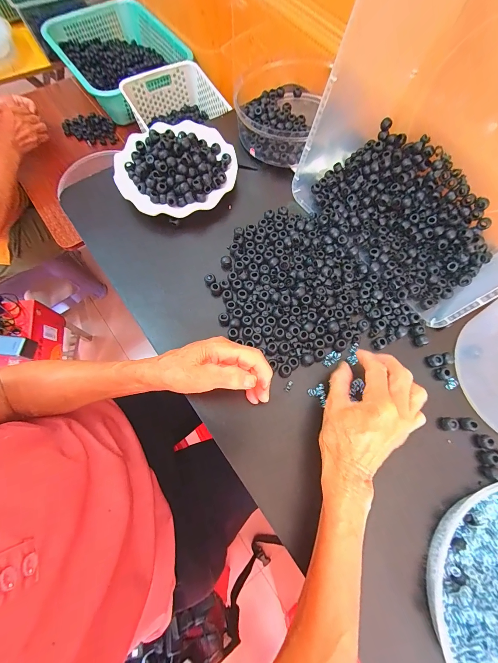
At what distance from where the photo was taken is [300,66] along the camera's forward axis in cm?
49.0

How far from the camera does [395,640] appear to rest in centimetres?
27.2

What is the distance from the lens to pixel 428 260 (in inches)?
15.06

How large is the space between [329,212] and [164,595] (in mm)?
575

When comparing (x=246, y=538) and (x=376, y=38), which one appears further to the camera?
(x=246, y=538)

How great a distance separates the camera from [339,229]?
0.395 meters

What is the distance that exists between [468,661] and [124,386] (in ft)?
1.363

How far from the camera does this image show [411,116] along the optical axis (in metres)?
0.391

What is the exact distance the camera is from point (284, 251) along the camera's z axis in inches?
15.30

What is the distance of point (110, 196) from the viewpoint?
42.1 centimetres

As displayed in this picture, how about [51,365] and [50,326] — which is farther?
[50,326]

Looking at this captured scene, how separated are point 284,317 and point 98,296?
1.217m

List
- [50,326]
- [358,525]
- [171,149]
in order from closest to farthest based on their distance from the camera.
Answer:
[358,525] → [171,149] → [50,326]

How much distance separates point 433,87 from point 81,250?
4.995 ft

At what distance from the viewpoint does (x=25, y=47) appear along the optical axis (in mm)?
1127

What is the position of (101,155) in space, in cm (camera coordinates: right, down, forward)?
(-37.8, -45.4, 68.8)

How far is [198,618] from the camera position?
0.570 m

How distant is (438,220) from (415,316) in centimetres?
14.9

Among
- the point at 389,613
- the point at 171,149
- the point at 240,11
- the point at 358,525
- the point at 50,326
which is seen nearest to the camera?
the point at 358,525

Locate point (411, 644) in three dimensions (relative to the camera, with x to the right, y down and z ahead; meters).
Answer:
(0.163, 0.313, 0.268)

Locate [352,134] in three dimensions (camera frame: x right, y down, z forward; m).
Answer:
(0.159, -0.302, 0.410)

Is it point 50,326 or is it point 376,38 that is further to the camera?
point 50,326

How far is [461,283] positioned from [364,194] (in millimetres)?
186
